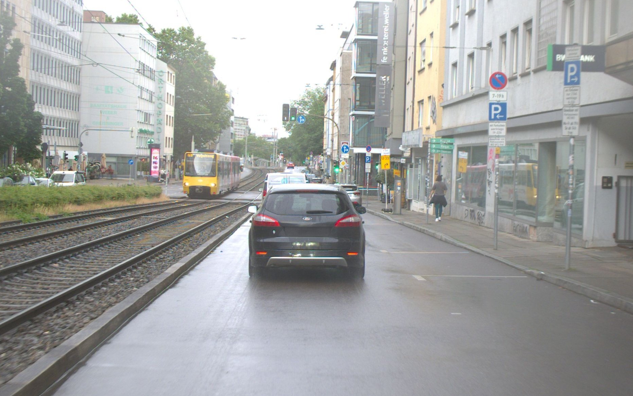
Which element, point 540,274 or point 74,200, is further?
point 74,200

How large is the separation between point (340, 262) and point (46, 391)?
907 cm

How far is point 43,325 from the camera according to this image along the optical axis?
39.4ft

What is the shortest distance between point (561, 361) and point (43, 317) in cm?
549

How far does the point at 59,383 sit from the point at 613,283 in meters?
10.2

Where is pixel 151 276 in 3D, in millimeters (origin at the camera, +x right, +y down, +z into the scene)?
(-2500, 1179, 17693)

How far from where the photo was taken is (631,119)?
23.9 meters

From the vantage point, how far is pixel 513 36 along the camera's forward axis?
33936 mm

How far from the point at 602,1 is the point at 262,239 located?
1123 cm

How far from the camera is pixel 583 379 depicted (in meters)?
9.11

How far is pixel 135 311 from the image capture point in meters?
12.5

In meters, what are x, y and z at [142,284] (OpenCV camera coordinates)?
(-2.48, 1.22, 16.65)

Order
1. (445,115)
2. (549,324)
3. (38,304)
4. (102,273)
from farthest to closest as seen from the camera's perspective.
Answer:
(445,115)
(102,273)
(38,304)
(549,324)

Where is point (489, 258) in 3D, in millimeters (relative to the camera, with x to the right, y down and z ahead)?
(3491, 1211, 23572)

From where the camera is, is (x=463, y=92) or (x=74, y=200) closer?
(x=74, y=200)

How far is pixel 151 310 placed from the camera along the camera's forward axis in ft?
44.0

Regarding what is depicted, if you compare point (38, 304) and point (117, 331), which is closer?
point (117, 331)

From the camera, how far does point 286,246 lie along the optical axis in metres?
16.9

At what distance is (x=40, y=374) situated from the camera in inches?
326

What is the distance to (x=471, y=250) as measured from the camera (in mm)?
26221

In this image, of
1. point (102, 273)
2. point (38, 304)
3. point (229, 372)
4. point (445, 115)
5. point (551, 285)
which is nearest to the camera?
point (229, 372)

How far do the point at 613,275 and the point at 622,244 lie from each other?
242 inches

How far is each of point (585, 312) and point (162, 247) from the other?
14003 millimetres
